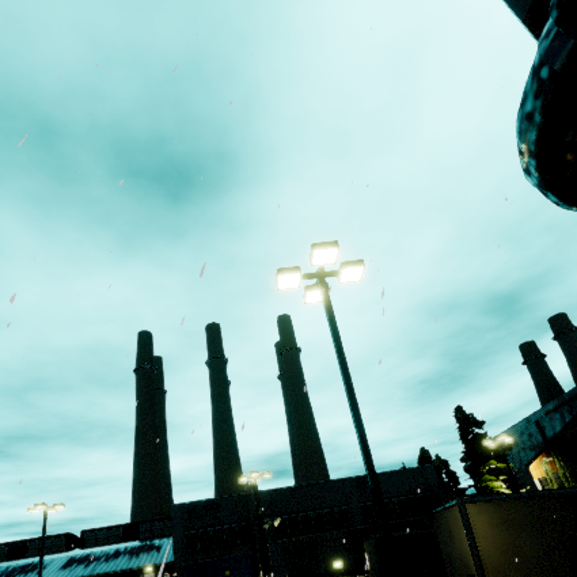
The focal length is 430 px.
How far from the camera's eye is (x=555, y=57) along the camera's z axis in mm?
4360

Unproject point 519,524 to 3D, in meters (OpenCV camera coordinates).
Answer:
(7.23, 7.53, 13.08)

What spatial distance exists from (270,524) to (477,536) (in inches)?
1111

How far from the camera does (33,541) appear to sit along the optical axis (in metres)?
42.8

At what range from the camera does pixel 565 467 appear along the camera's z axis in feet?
96.0

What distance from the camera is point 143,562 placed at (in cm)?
3565

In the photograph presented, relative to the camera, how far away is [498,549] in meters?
12.6

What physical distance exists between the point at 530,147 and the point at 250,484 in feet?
127

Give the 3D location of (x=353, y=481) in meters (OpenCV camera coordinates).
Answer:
(6.09, 18.50, 39.17)

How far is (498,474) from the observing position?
3551 cm

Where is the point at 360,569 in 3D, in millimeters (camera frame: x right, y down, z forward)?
(5030, 19934, 28376)

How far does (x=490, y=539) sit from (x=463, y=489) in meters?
61.4

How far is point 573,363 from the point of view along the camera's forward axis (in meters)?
56.5

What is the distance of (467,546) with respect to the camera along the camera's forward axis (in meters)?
12.8

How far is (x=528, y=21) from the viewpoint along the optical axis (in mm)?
6253
